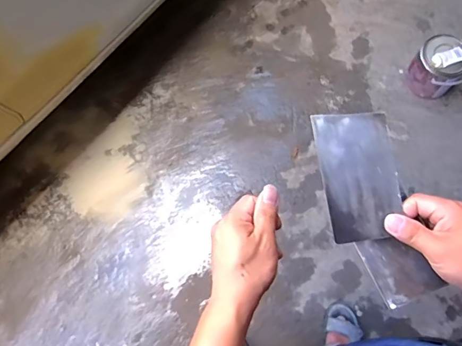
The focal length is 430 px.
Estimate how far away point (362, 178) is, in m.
0.441
